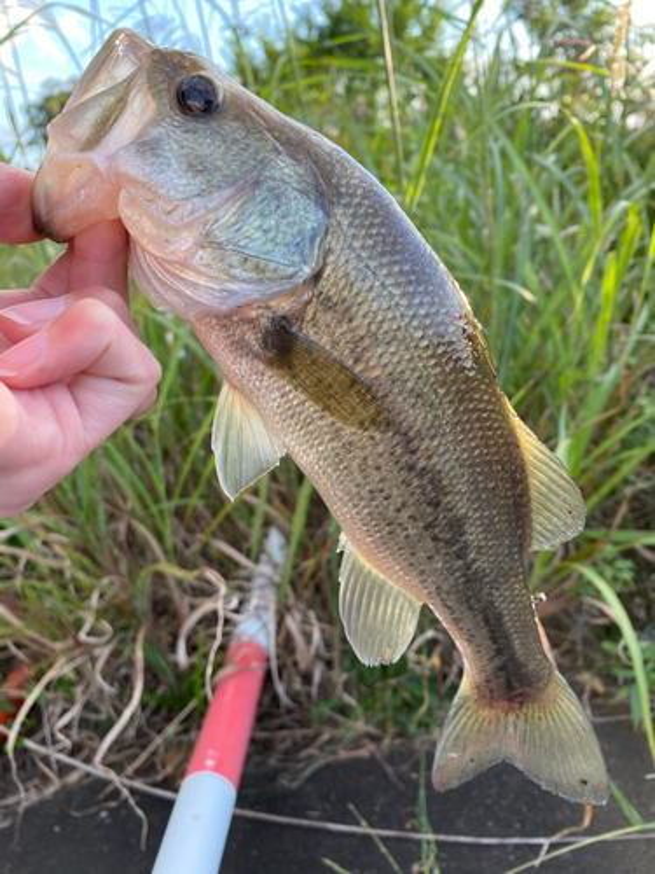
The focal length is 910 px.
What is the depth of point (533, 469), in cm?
28.5
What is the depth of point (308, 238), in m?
0.260
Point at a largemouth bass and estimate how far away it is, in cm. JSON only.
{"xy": [337, 381], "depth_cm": 26.0}
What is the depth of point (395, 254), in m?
0.255
